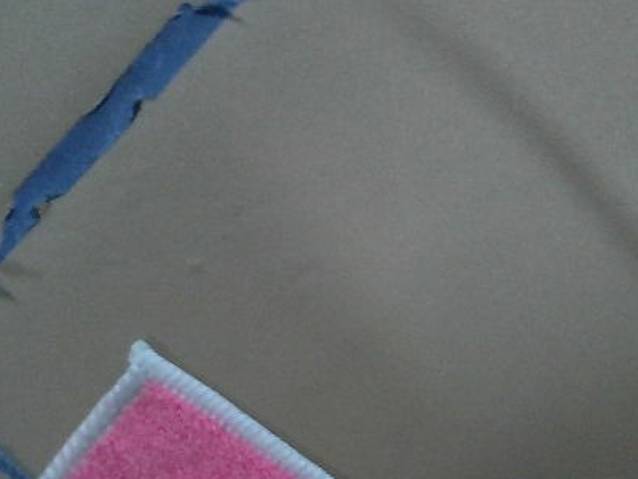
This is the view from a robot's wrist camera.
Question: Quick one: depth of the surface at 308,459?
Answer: 0.198 metres

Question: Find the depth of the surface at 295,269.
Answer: 0.192 metres

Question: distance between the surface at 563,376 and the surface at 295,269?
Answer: 0.075 metres

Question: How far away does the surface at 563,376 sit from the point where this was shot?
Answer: 0.196 metres

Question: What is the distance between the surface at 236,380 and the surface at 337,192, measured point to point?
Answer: 0.057 metres

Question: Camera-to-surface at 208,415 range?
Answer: 0.196 metres

